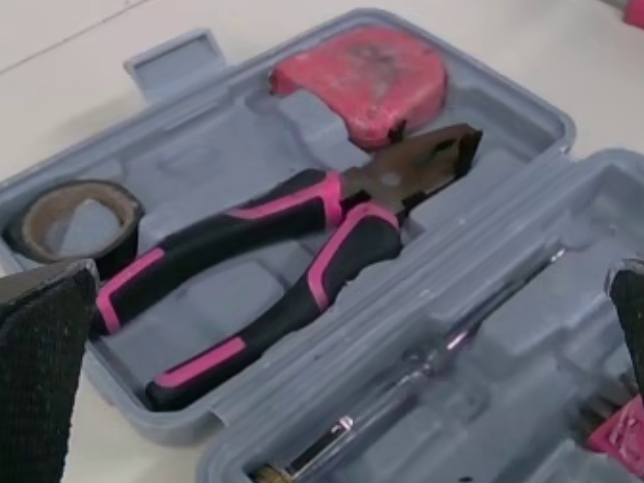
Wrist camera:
Which one's nearer, pixel (137, 382) or pixel (131, 46)?
pixel (137, 382)
Distance, pixel (131, 46) to pixel (232, 96)? In centimeters, please.
around 7.5 centimeters
Find the real distance, not the image one, between pixel (117, 426) and pixel (137, 382). In centimeters, please.
around 1.4 centimeters
Is it pixel (489, 25) or pixel (269, 129) that's farther from the camera?
pixel (489, 25)
